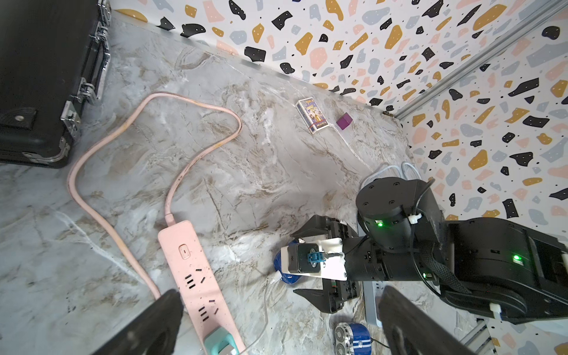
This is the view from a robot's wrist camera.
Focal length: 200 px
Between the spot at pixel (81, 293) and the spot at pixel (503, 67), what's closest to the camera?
The spot at pixel (81, 293)

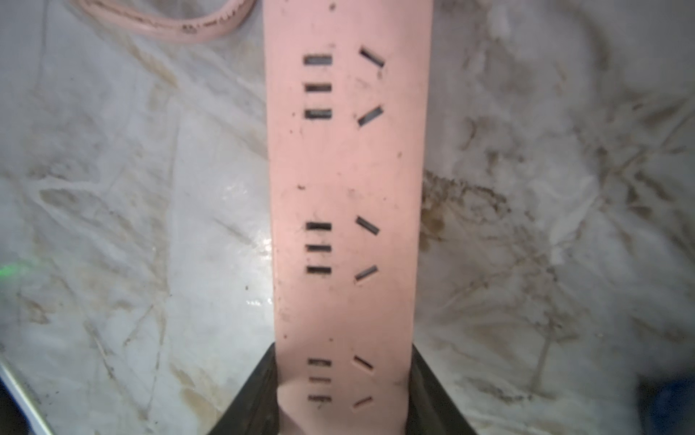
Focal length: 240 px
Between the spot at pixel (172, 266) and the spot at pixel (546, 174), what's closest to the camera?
The spot at pixel (546, 174)

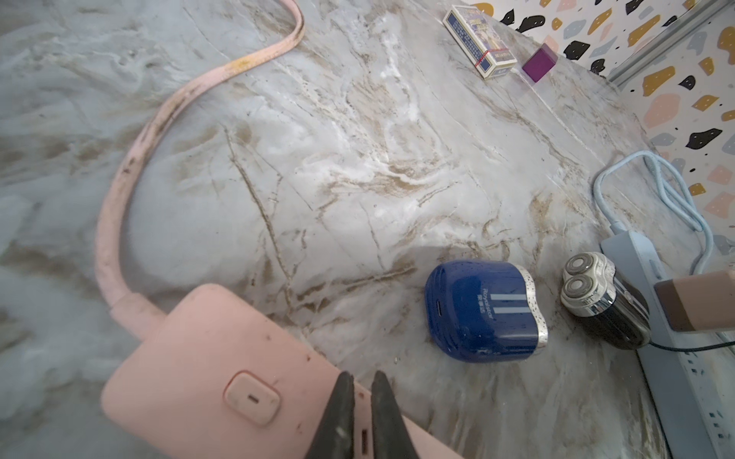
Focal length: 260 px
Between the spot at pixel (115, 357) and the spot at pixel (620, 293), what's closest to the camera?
The spot at pixel (115, 357)

